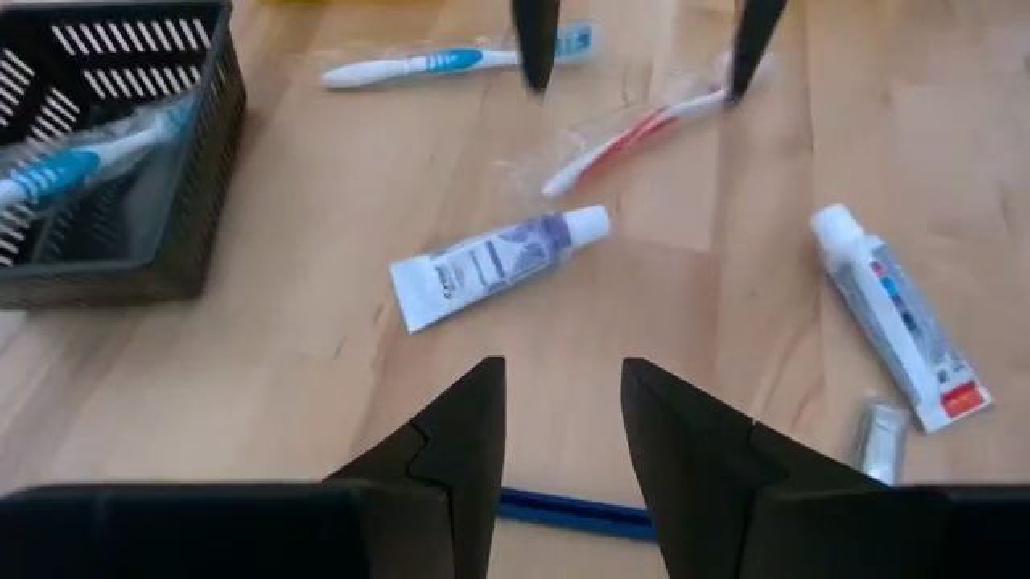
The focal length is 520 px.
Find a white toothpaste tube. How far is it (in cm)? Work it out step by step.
Location: (501, 264)
Opposite edges: (398, 299), (609, 229)
Size in the image = sqrt((609 - 398)^2 + (299 - 229)^2) = 222 px
Physical size: about 10.0 cm
Depth = focal length * physical size / size in the image = 520 * 10.0 / 222 = 23.4 cm
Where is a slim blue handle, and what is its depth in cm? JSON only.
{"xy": [567, 515], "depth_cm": 18.8}
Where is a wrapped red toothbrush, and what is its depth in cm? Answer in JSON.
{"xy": [634, 137], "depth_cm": 27.1}
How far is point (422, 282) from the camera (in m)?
0.233
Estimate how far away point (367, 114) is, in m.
0.290
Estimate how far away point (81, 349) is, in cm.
22.4
